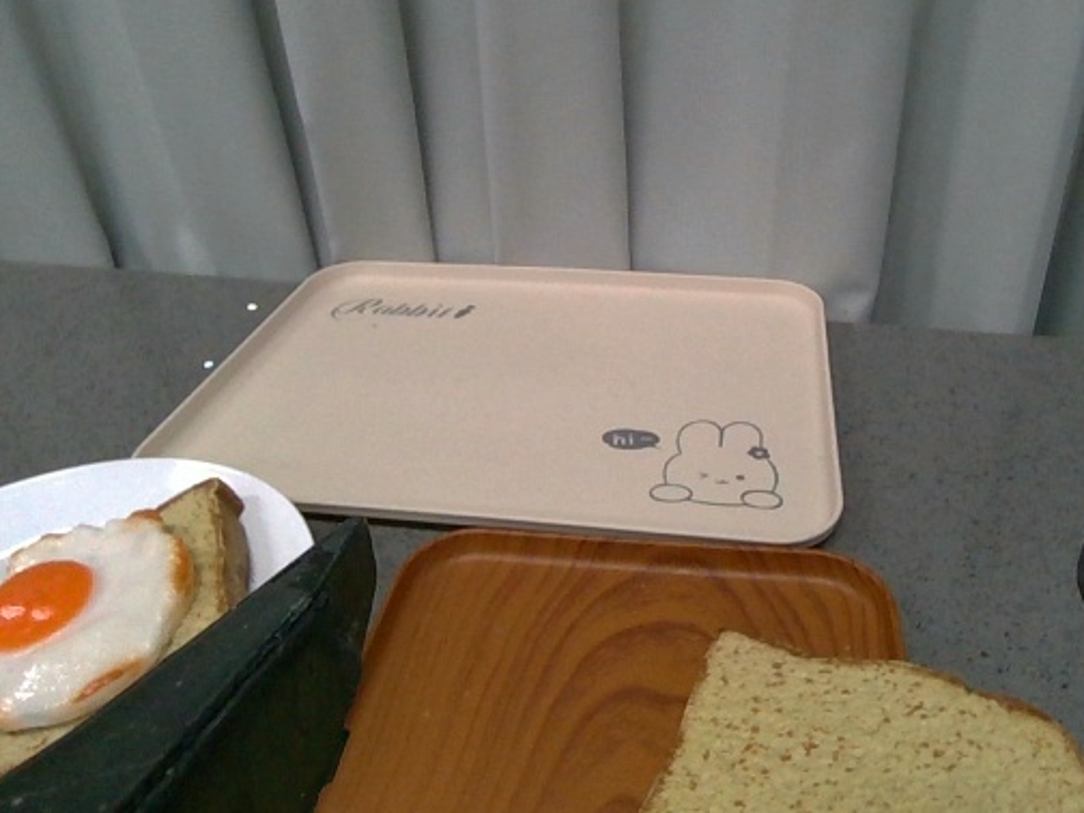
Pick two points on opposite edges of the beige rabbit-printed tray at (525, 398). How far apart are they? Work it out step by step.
Actual size ≈ 37.6 cm
Edge pixels: (210, 377), (832, 415)
Size in the image = √((832 − 210)² + (415 − 377)²) = 623 px
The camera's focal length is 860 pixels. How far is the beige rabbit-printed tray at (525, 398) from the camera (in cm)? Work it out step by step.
Depth = focal length × actual size / size in the image = 860 × 37.6 / 623 = 51.9 cm
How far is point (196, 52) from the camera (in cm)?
56.1
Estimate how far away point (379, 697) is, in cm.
34.2
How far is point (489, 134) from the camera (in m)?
0.567
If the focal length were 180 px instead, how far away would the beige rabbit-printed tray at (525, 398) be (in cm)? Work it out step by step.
Depth = focal length × actual size / size in the image = 180 × 37.6 / 623 = 10.9 cm
